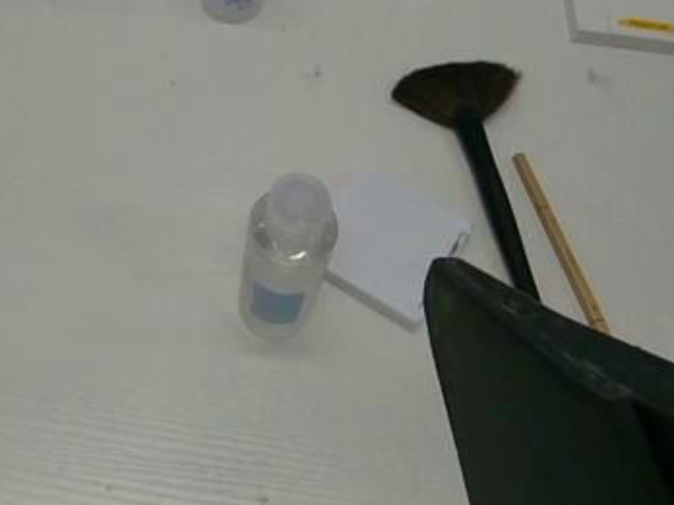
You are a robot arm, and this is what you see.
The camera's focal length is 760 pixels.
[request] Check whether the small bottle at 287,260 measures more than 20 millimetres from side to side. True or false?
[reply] true
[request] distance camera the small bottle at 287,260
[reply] 33.1 centimetres
